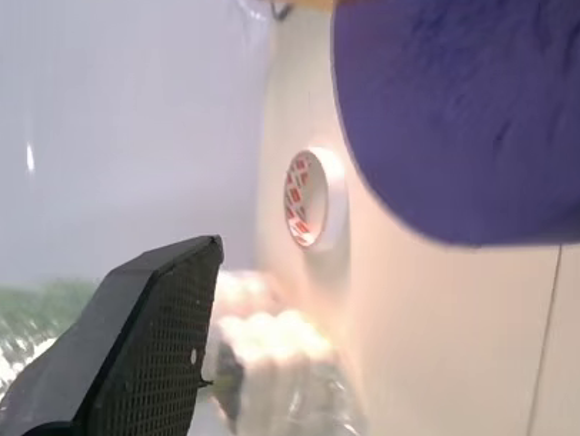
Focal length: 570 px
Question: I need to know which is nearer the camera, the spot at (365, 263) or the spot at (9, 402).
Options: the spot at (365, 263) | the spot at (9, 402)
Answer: the spot at (9, 402)

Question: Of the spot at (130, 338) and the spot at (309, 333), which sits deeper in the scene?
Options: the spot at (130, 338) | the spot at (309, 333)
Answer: the spot at (309, 333)

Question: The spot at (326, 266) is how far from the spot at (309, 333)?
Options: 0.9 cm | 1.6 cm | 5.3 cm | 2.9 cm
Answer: 5.3 cm

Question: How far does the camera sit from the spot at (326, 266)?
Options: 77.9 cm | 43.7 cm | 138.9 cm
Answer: 43.7 cm

